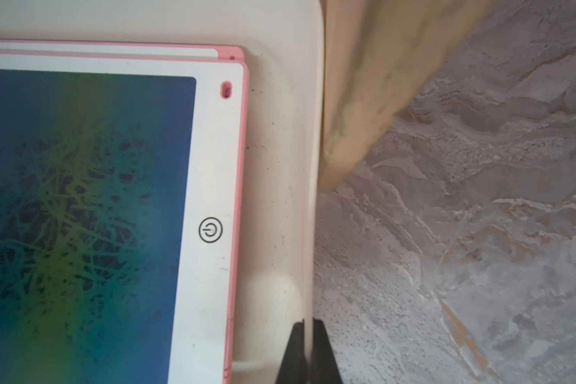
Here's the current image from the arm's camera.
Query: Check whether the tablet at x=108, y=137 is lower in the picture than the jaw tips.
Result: no
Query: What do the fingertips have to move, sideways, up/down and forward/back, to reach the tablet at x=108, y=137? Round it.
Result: 0.10 m to the left, 0.06 m up and 0.06 m forward
